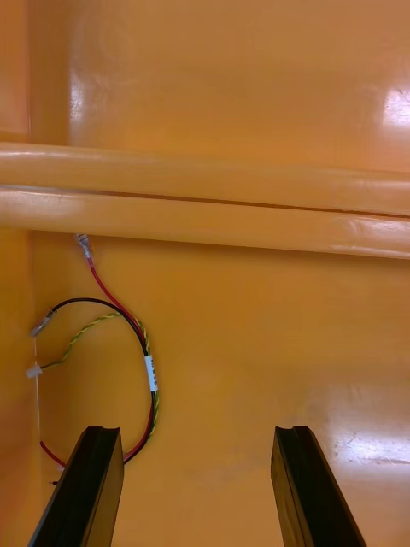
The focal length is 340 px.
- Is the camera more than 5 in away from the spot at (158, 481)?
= Yes
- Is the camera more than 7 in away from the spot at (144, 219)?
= No
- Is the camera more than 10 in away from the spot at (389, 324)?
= No
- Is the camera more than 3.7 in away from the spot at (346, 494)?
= Yes
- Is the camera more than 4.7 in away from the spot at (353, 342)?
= Yes
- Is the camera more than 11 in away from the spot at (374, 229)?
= No
